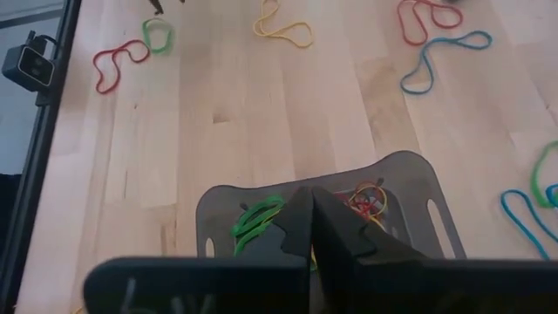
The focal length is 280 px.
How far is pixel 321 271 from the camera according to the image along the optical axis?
0.287ft

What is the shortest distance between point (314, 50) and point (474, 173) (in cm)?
23.8

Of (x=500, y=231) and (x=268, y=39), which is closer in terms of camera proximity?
(x=500, y=231)

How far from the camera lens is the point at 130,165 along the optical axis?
0.351m

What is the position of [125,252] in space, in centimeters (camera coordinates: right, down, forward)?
(-16.9, 10.8, 31.1)

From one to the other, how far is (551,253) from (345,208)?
29.4 cm

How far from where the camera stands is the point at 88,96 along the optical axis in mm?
403

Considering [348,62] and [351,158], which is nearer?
[351,158]

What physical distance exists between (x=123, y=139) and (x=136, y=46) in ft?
0.511

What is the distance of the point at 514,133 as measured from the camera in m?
0.297

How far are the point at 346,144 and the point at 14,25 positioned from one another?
1.953ft

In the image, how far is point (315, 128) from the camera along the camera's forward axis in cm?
33.3

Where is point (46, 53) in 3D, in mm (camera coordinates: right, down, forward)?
(-354, -156, 427)

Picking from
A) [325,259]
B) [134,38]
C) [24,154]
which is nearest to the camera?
[325,259]

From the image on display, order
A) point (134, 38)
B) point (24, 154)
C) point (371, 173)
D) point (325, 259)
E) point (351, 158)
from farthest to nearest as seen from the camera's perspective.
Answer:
point (134, 38), point (24, 154), point (351, 158), point (371, 173), point (325, 259)

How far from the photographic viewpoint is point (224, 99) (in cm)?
36.6

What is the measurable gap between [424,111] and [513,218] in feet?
0.448

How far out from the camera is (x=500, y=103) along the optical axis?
311mm

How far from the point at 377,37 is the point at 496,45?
140mm

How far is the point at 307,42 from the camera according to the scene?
1.251 feet

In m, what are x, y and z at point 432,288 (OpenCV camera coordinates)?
(0.020, 0.017, 0.036)

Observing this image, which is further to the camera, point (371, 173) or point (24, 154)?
point (24, 154)

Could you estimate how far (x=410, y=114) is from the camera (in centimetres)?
32.2
